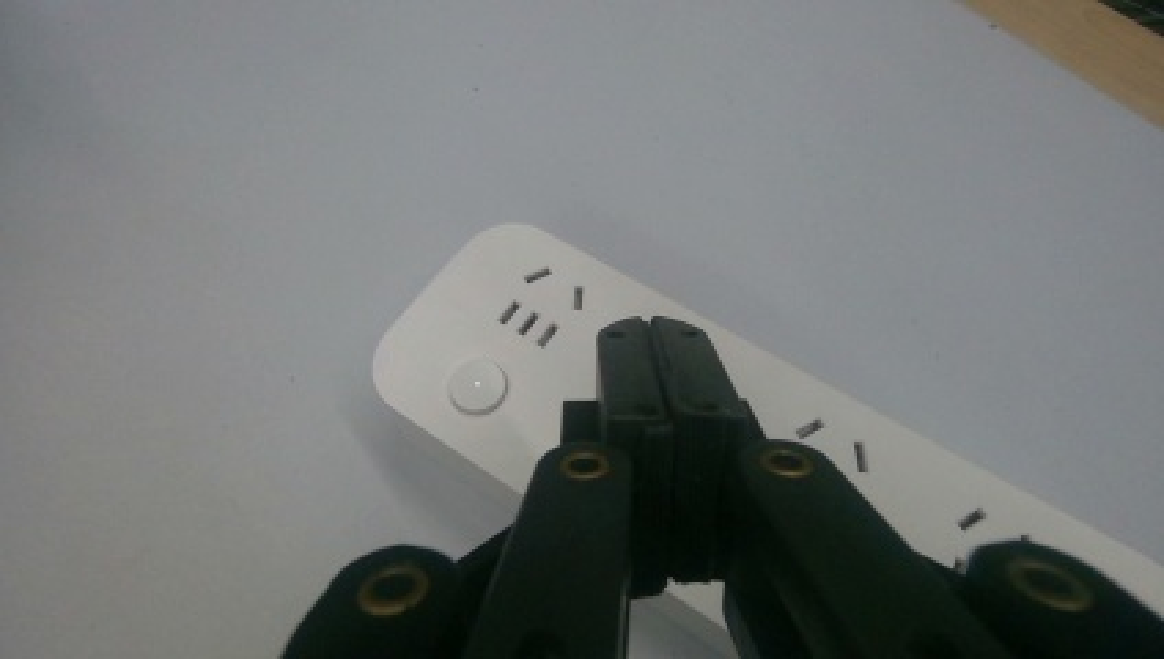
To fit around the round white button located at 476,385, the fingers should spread 0.6 inches.
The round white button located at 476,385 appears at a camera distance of 6.0 inches.
